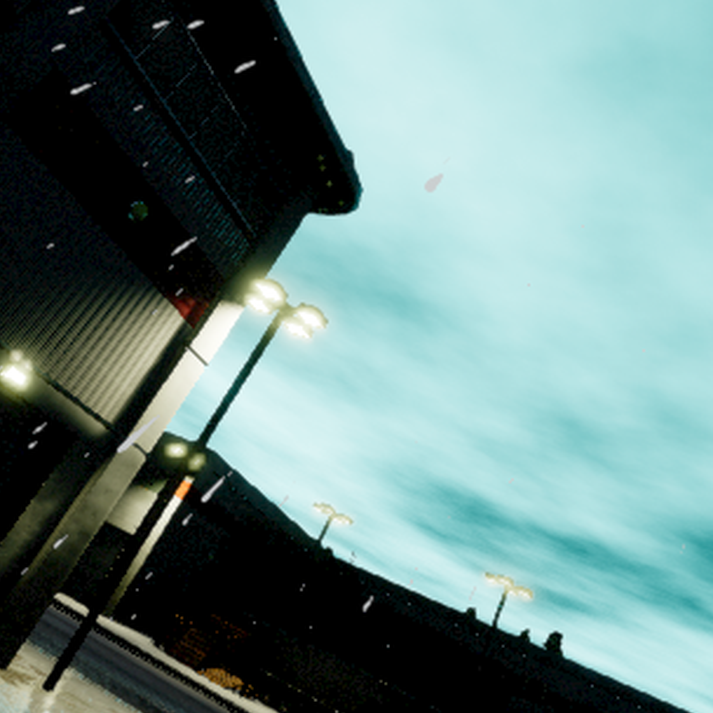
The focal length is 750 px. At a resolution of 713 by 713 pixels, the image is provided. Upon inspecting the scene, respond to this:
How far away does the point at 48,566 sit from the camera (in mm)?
17339

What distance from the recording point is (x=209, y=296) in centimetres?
1938

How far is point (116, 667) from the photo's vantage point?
30062 mm

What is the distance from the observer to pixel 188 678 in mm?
37245

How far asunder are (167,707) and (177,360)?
13.7 meters

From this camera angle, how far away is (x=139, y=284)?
17398mm

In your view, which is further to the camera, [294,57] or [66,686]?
[66,686]

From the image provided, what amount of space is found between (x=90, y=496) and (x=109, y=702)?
5.53m

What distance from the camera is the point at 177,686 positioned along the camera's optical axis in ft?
113

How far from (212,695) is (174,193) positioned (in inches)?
1046

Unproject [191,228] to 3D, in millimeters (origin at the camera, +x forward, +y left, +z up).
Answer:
(18178, 3893, 3208)

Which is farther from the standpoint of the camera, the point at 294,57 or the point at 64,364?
the point at 294,57

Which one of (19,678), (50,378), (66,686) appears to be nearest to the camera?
(50,378)

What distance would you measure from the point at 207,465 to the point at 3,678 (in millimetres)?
35030

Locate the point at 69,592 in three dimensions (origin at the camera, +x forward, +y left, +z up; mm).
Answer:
(50096, 17126, -13683)

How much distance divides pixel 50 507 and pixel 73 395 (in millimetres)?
2431

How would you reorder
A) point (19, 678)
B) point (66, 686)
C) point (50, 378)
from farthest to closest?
point (66, 686)
point (19, 678)
point (50, 378)

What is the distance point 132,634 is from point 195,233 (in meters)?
33.7

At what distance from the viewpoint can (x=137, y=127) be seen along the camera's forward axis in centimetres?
1607

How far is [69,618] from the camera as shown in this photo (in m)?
39.5

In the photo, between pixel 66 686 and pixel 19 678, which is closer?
pixel 19 678

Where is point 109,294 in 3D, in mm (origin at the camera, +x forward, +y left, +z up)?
(16786, 5264, 1505)

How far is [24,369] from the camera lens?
1566cm
